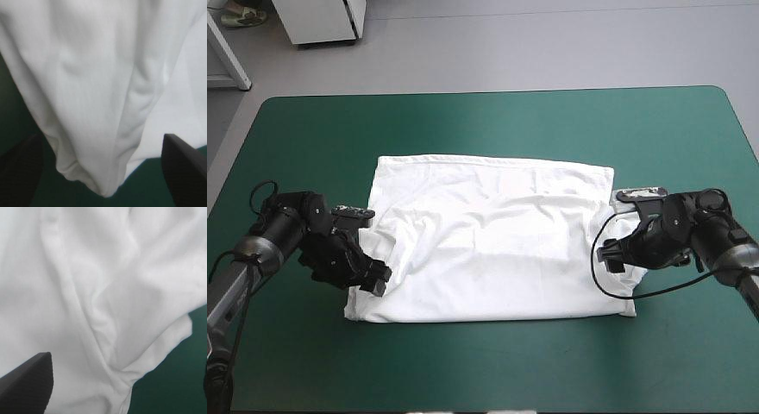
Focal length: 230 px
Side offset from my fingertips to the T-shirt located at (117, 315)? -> Maybe 9 millimeters left.
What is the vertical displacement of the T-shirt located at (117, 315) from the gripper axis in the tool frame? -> About 2 millimeters up.
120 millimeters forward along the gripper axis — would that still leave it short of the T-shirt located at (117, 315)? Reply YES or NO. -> NO
